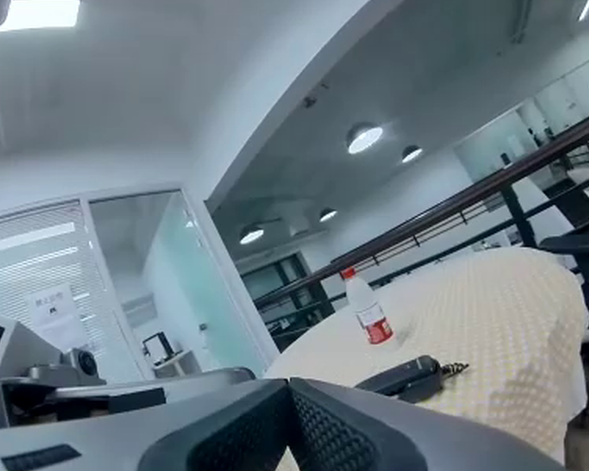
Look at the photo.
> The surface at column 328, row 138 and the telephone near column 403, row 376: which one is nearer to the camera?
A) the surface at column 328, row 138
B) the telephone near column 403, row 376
B) the telephone near column 403, row 376
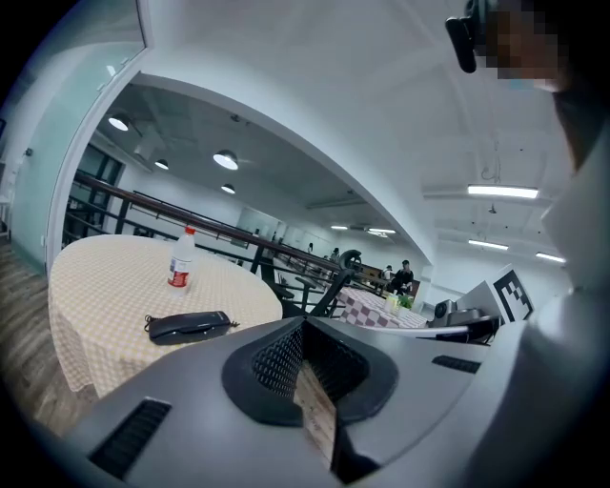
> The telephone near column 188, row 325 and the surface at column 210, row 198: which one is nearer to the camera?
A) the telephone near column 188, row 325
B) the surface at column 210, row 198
A) the telephone near column 188, row 325
